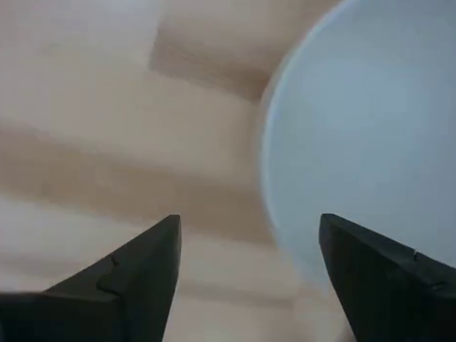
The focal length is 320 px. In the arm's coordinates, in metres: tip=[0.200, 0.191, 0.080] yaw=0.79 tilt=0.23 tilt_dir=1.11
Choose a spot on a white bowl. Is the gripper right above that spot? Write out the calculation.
White bowl: at (395, 139)
Going straight down, the gripper lands at: (205, 159)
Error right in the image ≈ 0.118 m
Error up in the image ≈ 0.011 m
Image right, in the arm's axes = (cos(yaw), sin(yaw)) = (cos(0.79), sin(0.79)) = (0.704, 0.710)
Image up, in the arm's axes = (-sin(yaw), cos(yaw)) = (-0.710, 0.704)
Move = error right × image right + error up × image up = 0.118 × (0.704, 0.710) + 0.011 × (-0.710, 0.704) = (0.075, 0.092) m
Goal = tip + move = (0.200, 0.191) + (0.075, 0.092) = (0.275, 0.283) m
Length of the move = √(0.075² + 0.092²) = 0.119 m
Lined up (within 0.02 m)? 0.119 ≥ 0.02, so no
